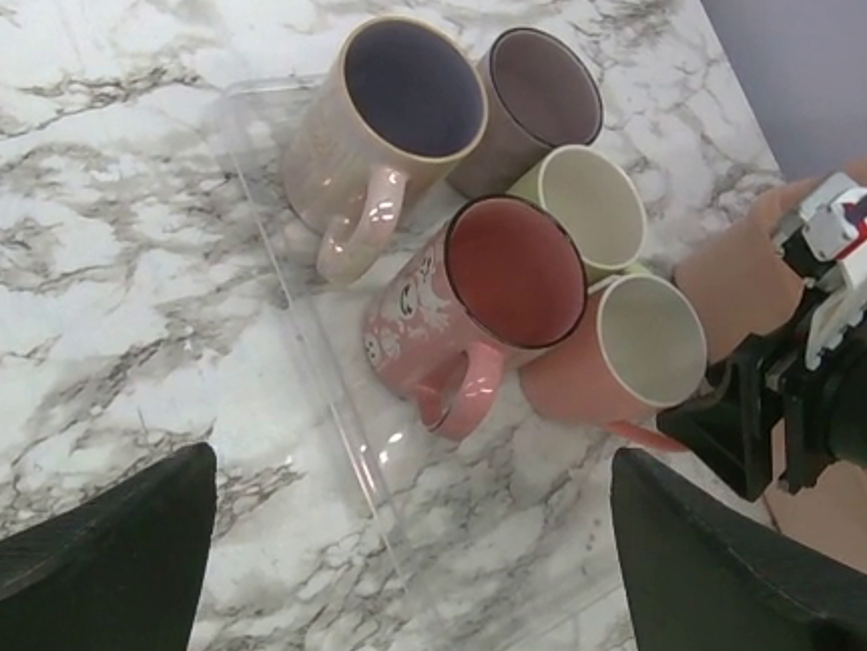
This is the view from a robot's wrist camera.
Is the mug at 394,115 under 0.04 m across?
(a) Yes
(b) No
Answer: (b) No
Going from the handle at 354,244 to the mug at 394,115, what are the camera-frame left/right, up/down and forward/back distances?
(a) 0.020 m to the right, 0.074 m down, 0.020 m forward
(b) 0.020 m to the right, 0.074 m up, 0.020 m forward
Answer: (b) 0.020 m to the right, 0.074 m up, 0.020 m forward
